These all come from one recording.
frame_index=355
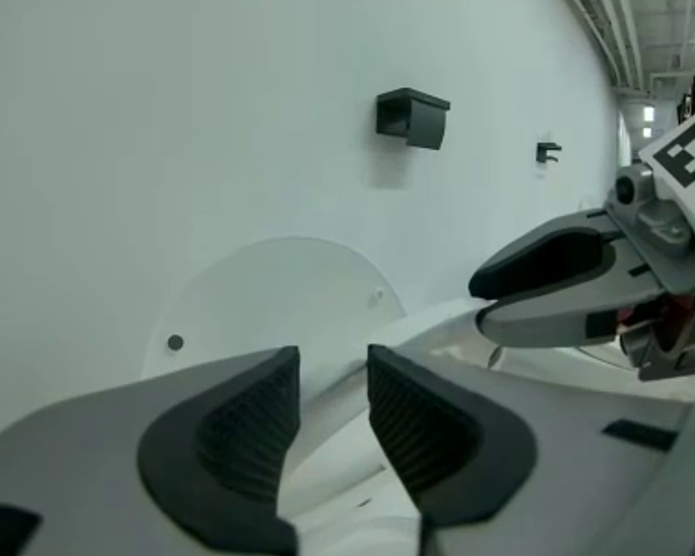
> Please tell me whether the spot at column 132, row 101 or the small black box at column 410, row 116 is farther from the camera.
small black box at column 410, row 116
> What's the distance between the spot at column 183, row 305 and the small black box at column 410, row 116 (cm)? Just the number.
57.6
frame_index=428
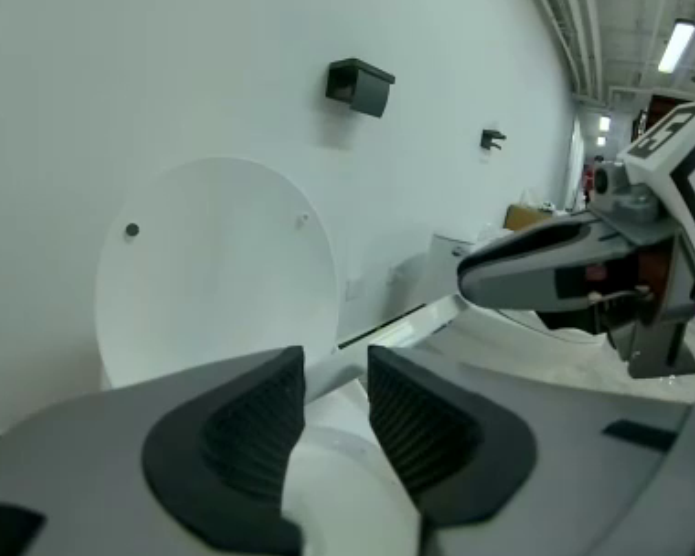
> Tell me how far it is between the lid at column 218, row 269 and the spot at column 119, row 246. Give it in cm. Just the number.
13.5
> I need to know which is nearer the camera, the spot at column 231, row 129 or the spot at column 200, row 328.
spot at column 200, row 328
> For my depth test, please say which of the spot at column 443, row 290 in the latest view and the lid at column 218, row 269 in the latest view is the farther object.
spot at column 443, row 290 in the latest view
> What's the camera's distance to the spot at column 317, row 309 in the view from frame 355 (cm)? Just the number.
33.8
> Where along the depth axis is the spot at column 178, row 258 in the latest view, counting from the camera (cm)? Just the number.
32.7
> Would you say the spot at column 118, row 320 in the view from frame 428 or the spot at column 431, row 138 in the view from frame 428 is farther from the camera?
spot at column 431, row 138 in the view from frame 428
